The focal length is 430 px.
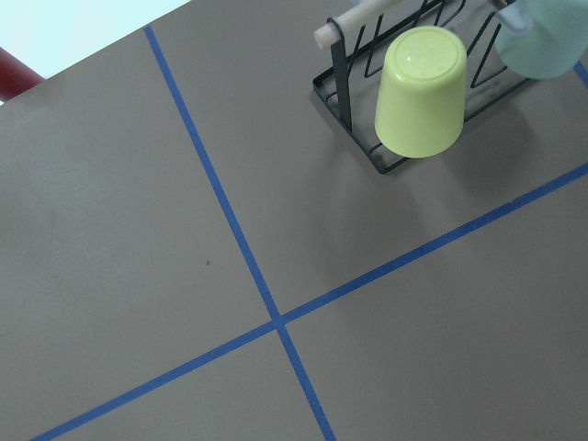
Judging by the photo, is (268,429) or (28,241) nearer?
(268,429)

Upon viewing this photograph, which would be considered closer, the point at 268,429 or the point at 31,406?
the point at 268,429

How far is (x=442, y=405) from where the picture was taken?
1.347 ft

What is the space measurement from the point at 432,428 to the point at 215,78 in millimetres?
442

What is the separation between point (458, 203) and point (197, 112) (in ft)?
1.014

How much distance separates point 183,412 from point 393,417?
0.707 ft

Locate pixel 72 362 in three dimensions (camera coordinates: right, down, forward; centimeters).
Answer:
(-24.7, 15.6, 47.4)

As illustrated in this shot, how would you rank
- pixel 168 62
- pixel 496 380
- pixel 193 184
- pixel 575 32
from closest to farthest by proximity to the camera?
pixel 575 32 → pixel 496 380 → pixel 193 184 → pixel 168 62

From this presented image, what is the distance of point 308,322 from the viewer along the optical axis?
44.3 cm

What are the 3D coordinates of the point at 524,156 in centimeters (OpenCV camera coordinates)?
(23.6, -6.8, 43.7)

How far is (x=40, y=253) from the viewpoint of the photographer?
0.503 metres

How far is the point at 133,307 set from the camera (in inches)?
18.67

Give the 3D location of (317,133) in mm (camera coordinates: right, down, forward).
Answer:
(26, -98, 473)

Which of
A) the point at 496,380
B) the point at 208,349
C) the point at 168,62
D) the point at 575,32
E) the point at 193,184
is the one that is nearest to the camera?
the point at 575,32

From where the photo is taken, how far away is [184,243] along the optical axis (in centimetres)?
47.7

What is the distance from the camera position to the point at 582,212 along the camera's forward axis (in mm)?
420

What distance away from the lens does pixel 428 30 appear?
30.4cm

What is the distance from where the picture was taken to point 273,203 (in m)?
0.469

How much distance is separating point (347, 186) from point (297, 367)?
0.196m

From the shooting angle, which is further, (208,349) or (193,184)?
(193,184)

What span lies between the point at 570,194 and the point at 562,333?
13.7 centimetres

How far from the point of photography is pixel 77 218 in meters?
0.502

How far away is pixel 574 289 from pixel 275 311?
0.967ft
